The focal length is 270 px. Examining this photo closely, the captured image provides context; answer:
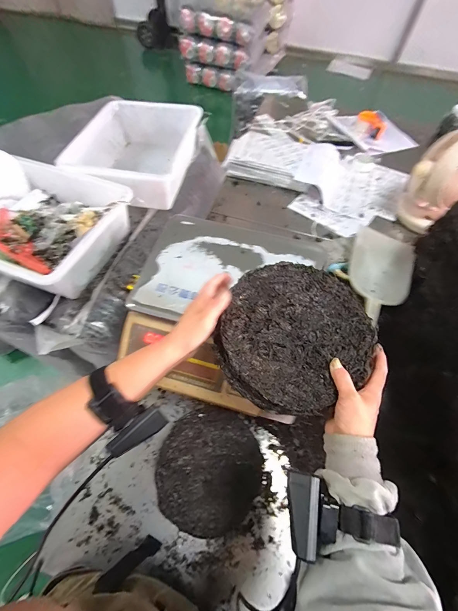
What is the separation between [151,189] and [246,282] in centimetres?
40.9

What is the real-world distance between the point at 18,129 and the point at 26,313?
1.140 metres

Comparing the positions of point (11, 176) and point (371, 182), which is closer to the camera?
point (11, 176)

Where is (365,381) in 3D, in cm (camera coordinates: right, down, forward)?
(16.4, 9.1, 32.2)

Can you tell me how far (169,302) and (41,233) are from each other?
1.213 ft

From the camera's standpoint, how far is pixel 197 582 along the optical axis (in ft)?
1.608

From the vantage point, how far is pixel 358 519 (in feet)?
0.834

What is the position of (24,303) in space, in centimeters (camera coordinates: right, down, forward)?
(-45.2, -0.4, 59.3)

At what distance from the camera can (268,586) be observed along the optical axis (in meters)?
0.486

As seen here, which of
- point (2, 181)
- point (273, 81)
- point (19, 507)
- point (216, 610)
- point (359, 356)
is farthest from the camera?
point (273, 81)

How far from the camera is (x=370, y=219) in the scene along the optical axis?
0.963m

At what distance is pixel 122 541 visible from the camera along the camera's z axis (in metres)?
0.511

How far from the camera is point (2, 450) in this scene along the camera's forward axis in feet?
0.832

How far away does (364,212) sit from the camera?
0.980 meters

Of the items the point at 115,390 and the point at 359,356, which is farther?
the point at 359,356

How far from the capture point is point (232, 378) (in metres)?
0.345

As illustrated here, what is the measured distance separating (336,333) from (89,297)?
1.610 ft

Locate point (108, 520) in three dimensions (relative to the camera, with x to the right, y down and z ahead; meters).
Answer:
(-0.236, 0.423, 0.527)

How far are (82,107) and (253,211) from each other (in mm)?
1150

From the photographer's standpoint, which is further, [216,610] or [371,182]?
[371,182]

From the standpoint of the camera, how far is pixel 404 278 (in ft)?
2.568

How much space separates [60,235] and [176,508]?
1.967 feet

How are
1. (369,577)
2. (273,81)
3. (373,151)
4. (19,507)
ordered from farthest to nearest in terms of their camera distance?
(273,81), (373,151), (19,507), (369,577)
